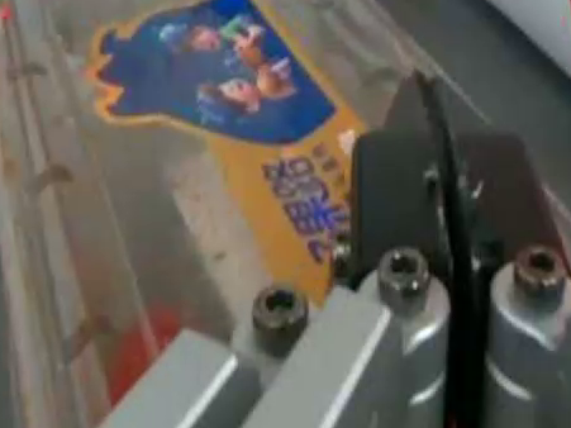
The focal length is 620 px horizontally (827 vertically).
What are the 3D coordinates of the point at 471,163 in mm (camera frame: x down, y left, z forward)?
(-7, -37, 118)

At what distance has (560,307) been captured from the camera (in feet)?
0.30

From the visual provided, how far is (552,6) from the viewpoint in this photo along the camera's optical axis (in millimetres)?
240

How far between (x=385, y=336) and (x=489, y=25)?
225 mm

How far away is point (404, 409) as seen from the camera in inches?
3.69

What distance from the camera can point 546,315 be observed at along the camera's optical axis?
0.09m

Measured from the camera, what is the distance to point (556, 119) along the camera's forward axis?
236mm

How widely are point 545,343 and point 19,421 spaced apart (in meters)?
0.10

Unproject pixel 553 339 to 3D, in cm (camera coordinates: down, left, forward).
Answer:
(1.4, -3.9, 8.8)

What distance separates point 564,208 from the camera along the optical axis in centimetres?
20.2

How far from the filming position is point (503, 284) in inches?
3.73

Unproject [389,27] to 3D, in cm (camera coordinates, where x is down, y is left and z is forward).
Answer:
(-6.3, -4.6, 26.7)

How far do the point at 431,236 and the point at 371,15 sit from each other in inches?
7.18

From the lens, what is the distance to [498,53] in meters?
0.26

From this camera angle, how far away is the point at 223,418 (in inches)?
3.32
